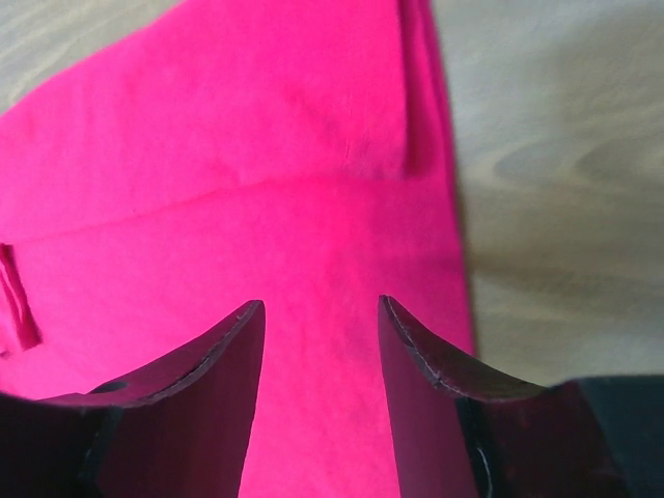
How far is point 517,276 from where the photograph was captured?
6.12 inches

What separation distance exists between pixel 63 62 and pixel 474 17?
253mm

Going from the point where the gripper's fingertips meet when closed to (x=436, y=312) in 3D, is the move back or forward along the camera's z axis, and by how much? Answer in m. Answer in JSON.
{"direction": "forward", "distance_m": 0.025}

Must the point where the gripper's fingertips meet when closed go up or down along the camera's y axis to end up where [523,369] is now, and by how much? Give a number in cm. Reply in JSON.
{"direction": "down", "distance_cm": 2.9}

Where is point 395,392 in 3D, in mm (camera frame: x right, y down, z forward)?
(16, 37, 107)

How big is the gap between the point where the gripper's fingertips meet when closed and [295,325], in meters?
0.07

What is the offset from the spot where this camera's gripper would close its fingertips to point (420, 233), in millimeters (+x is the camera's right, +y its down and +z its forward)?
(40, -27, 18)

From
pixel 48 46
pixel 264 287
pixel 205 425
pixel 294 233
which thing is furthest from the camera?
pixel 48 46

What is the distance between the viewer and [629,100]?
0.12 m

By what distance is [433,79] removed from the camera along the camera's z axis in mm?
147

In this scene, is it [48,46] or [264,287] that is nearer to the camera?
[264,287]

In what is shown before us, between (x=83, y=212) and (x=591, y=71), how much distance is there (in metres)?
0.31

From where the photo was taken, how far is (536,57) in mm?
131

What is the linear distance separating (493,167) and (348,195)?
0.199 ft

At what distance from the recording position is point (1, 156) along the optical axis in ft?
1.05

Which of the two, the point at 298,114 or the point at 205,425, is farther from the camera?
the point at 298,114

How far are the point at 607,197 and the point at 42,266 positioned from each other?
412mm

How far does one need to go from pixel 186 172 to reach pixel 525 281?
17.5 centimetres

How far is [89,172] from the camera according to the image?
0.27 meters

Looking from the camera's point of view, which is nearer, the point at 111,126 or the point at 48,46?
the point at 111,126

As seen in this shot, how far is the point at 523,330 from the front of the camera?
0.526 feet

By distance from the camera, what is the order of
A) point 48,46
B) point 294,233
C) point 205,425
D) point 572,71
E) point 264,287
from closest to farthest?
point 205,425 < point 572,71 < point 294,233 < point 264,287 < point 48,46

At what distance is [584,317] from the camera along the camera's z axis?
14.8 cm

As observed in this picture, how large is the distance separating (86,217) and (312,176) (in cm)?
20.0

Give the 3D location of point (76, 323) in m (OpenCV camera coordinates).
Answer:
(-0.226, 0.062, 0.356)

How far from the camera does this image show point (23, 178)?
0.31 m

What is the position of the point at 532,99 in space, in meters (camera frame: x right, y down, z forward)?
(0.066, -0.051, 0.135)
